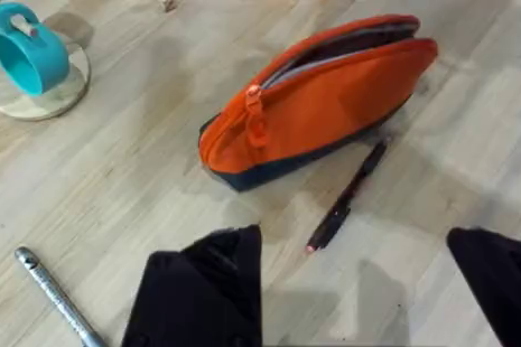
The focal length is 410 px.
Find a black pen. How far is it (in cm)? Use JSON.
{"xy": [347, 200], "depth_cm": 38.3}
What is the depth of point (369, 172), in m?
0.390
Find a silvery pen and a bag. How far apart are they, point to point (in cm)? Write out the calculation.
Silvery pen: at (64, 308), depth: about 33.7 cm
Bag: at (322, 95), depth: about 33.0 cm
Offset across the image: about 27.4 cm
Depth offset = 33.7 - 33.0 = 0.7 cm
Total distance = sqrt(offset across the image^2 + depth offset^2) = sqrt(27.4^2 + 0.7^2) = 27.4 cm
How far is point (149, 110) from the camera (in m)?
0.403
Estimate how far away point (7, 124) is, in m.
0.389
